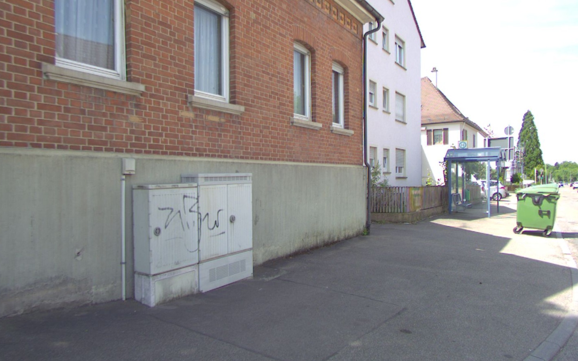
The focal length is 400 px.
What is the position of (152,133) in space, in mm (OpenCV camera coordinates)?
(-1707, -564, 4908)

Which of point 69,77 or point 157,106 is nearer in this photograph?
point 69,77

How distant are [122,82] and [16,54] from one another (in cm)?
110

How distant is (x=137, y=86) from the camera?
15.0ft

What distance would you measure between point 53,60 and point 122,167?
127 centimetres

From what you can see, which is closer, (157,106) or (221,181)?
(157,106)

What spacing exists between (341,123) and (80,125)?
687 cm

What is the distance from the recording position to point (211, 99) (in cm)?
605

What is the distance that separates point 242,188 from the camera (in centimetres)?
574

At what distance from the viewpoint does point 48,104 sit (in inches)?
150

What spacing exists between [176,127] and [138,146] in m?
0.66

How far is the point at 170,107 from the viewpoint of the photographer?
513 cm

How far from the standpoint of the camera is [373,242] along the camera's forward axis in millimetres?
9352

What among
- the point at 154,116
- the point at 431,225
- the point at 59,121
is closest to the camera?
the point at 59,121

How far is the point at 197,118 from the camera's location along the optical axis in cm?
557

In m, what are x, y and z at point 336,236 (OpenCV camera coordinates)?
(1.05, 1.19, 9.13)

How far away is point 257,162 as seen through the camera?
21.7 feet

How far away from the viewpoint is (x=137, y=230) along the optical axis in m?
4.50

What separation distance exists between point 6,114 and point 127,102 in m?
1.35

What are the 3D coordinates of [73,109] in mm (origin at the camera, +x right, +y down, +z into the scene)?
(-2230, -712, 4005)

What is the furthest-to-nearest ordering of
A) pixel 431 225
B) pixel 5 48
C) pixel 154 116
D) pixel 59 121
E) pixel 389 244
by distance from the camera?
pixel 431 225, pixel 389 244, pixel 154 116, pixel 59 121, pixel 5 48

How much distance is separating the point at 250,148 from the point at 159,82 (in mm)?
2024

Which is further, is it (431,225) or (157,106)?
(431,225)
